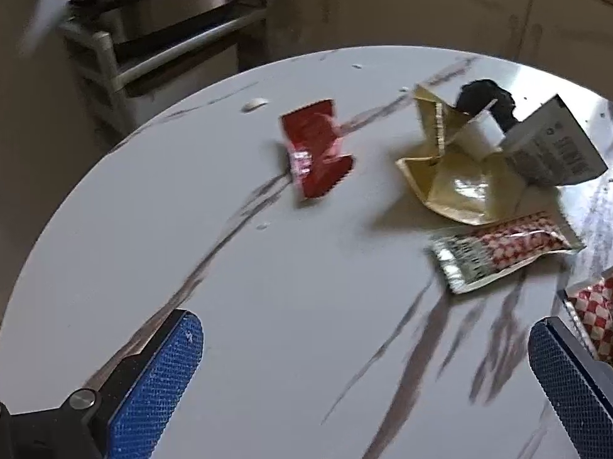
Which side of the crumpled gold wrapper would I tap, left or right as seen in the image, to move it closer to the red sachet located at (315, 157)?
Right.
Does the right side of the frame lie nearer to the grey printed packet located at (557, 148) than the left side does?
Yes.
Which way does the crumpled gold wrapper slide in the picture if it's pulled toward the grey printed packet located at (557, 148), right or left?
Right.
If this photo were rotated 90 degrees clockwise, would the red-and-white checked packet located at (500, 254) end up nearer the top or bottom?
Bottom.
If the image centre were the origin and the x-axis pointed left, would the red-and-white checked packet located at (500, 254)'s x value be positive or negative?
Negative.
